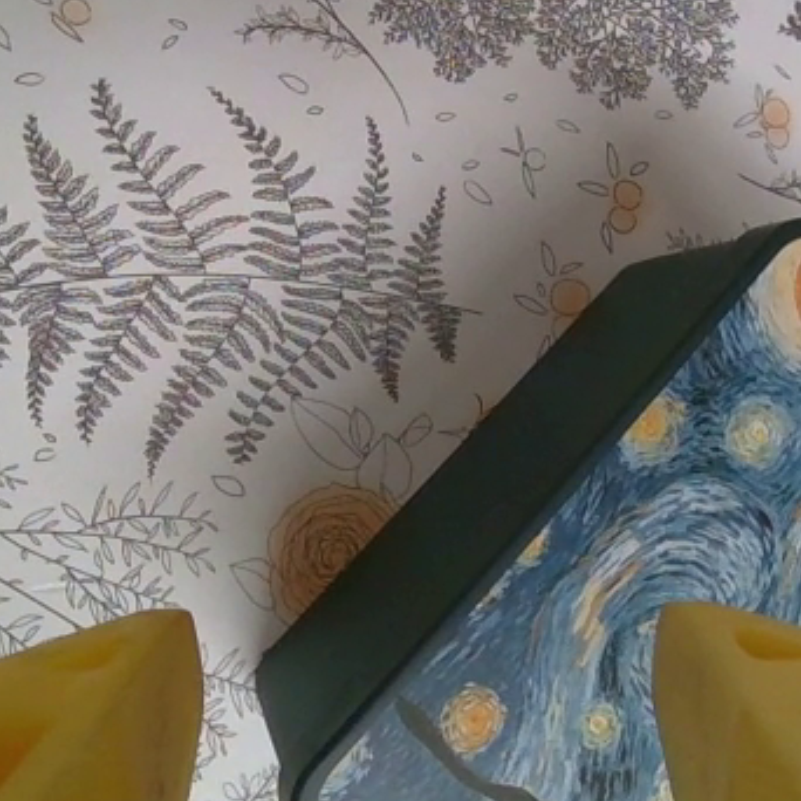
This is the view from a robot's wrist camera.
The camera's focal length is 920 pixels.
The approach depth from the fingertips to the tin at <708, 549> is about 8 cm.
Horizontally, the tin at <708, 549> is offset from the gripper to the right.
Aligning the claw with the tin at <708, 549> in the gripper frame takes 6 cm right and 6 cm down.
